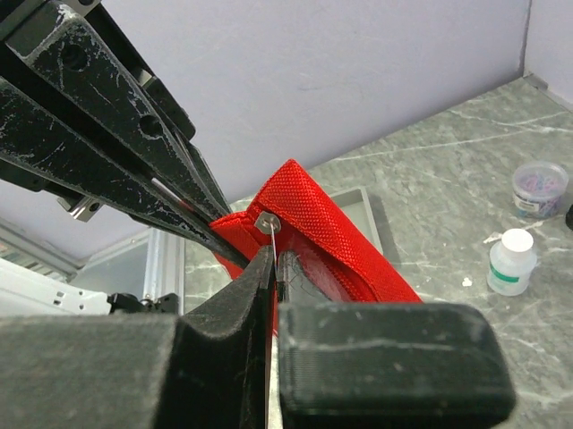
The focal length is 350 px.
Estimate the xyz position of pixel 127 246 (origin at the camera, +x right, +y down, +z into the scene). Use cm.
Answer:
(-36.5, 7.5, 77.1)

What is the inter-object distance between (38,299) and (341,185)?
0.476 m

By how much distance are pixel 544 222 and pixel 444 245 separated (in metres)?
0.130

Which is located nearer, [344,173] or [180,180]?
[180,180]

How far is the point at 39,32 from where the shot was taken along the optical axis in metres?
0.104

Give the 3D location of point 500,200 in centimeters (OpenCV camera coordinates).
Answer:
(30.1, -1.7, 50.9)

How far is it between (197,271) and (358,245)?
1.831 ft

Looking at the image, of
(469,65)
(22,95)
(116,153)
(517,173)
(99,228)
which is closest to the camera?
(22,95)

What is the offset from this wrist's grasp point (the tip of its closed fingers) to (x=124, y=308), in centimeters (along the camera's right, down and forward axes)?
(-23.0, 11.6, 33.1)

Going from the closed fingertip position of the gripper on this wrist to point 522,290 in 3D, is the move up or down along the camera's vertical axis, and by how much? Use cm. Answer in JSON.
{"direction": "down", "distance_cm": 7.7}

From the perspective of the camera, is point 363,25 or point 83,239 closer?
point 363,25

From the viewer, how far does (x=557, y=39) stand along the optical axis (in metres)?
0.550

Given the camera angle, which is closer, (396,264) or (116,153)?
(116,153)

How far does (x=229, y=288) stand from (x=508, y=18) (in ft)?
2.303

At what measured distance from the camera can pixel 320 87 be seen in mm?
598

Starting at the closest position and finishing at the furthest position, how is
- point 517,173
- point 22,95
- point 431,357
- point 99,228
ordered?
point 431,357 → point 22,95 → point 517,173 → point 99,228

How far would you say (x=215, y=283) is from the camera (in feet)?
2.036

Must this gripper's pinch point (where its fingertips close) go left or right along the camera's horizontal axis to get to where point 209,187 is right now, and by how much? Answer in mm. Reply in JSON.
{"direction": "left", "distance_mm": 36}

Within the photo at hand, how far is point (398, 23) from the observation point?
0.548 meters

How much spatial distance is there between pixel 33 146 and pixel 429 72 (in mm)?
645

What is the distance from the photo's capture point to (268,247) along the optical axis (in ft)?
0.460

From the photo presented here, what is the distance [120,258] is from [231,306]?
770mm

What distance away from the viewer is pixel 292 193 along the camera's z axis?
0.138 metres

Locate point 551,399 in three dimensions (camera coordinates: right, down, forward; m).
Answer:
(0.267, 0.195, 0.361)

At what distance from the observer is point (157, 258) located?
70.8 centimetres

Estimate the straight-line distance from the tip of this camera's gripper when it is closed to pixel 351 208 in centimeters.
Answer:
46.4

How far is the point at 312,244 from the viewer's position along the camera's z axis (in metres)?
0.139
